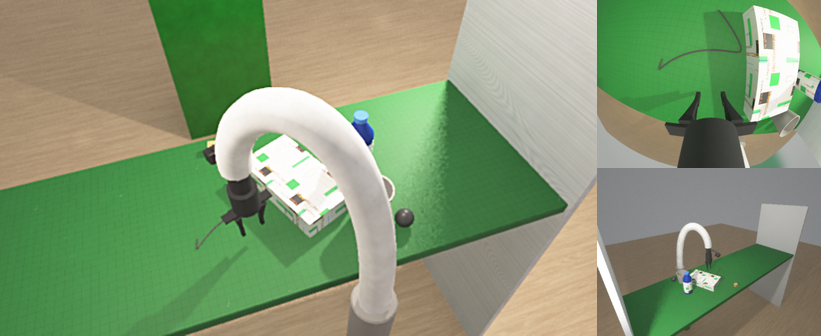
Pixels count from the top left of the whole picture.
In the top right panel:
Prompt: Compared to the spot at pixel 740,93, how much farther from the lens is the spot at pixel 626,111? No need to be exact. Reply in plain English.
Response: The spot at pixel 626,111 sits 107 centimeters further back.

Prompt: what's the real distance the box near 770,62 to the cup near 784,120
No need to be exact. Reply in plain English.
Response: Estimated: 18 centimeters.

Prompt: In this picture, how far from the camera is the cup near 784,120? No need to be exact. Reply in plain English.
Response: Roughly 17 centimeters from the viewpoint.

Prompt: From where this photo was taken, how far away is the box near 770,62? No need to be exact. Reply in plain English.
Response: 13 centimeters or so.

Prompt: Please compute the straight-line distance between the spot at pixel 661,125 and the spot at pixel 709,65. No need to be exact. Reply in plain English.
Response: 172 centimeters

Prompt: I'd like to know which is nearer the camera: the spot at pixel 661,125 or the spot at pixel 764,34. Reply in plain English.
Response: Looks like the spot at pixel 764,34.

